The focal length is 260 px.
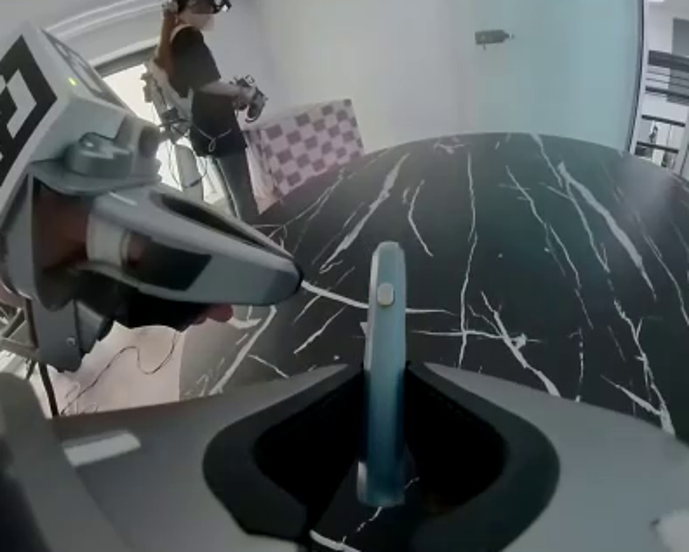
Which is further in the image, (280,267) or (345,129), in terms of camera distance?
(345,129)

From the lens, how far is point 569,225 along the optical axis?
0.24 meters

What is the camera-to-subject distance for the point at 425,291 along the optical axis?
244 mm

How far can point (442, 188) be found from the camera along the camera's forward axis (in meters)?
0.38

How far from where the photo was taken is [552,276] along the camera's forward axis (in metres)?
0.20

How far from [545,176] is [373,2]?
6.620ft

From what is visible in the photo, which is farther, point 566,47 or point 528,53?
point 528,53

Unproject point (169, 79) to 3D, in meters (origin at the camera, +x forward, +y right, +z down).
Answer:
(0.974, -0.903, -0.906)

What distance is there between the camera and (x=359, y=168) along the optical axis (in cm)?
54.7

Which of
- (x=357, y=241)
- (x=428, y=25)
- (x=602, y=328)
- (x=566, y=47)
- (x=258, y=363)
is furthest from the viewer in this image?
(x=428, y=25)

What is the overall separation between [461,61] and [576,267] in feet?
5.70

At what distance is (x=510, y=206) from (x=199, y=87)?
1.47 meters

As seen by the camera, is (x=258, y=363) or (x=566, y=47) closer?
(x=258, y=363)

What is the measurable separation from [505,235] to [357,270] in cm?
17.8

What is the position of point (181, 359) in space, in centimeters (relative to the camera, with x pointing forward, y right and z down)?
(27.6, -18.2, 9.5)

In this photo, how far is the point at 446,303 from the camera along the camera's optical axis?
22.7 cm

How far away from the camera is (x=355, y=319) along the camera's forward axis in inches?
9.72

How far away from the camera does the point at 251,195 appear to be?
1517 millimetres

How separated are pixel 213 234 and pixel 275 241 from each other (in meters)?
0.30

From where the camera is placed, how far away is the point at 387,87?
1.69 metres

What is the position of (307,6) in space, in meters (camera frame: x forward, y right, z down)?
(1.610, -0.445, -2.326)

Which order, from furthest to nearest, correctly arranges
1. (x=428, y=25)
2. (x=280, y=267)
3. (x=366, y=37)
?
(x=366, y=37)
(x=428, y=25)
(x=280, y=267)

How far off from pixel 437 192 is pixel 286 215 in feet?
0.88
